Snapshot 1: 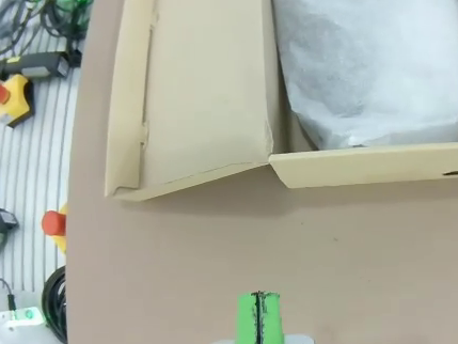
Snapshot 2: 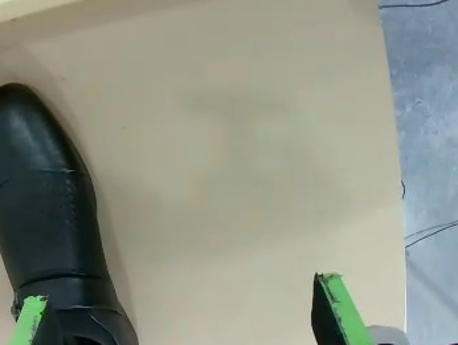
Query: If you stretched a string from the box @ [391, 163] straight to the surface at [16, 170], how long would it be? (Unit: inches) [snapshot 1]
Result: 27.6 inches
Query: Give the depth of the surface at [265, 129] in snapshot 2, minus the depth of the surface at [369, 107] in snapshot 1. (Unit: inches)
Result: 2.6 inches
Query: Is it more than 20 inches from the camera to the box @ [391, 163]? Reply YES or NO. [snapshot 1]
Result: NO
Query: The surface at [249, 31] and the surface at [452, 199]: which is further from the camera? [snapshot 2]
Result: the surface at [452, 199]
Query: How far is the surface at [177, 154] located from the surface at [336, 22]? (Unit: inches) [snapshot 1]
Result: 8.3 inches
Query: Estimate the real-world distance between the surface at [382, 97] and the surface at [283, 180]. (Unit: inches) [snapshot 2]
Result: 4.2 inches
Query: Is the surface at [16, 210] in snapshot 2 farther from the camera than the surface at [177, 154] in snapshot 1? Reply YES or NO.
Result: NO
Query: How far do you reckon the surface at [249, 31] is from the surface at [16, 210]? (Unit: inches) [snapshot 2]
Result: 8.6 inches
